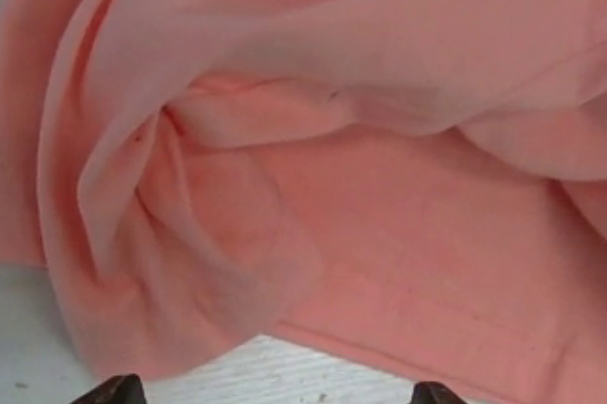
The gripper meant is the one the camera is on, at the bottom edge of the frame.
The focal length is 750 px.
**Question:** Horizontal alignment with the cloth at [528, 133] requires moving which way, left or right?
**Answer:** Right.

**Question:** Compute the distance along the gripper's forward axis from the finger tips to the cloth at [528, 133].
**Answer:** 92 mm.

